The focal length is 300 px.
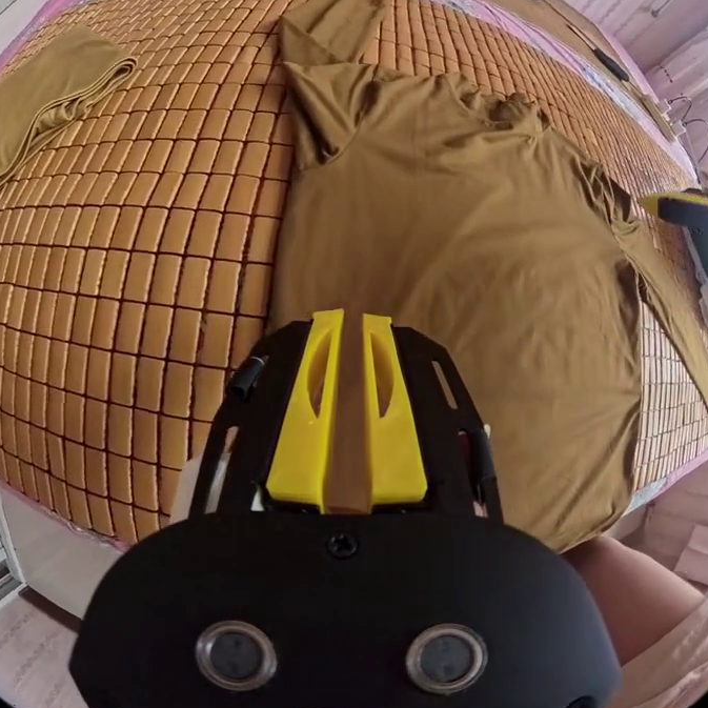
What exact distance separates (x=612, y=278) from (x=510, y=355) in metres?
0.247

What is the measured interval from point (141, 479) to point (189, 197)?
24.8cm

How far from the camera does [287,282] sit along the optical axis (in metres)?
0.230

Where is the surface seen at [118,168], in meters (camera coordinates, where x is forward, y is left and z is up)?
(0.203, 0.242, 0.177)

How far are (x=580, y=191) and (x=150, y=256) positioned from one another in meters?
0.556

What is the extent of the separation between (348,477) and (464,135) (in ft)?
1.282

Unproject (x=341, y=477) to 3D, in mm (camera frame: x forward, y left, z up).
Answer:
(235, 10, -101)

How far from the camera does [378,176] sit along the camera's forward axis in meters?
0.253

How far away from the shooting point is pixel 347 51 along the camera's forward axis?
0.257 m

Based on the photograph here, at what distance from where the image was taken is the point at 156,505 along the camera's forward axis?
0.665 feet

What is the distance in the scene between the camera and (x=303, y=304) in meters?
0.232

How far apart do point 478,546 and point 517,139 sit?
0.456 meters

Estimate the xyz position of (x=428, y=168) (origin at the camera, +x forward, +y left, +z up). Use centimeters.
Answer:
(26.6, -8.0, 19.2)

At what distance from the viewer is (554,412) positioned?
28.3 cm

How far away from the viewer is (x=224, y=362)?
0.221m

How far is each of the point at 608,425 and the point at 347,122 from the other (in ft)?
1.590

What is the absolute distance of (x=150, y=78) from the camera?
0.205 m

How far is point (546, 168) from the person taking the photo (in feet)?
1.020
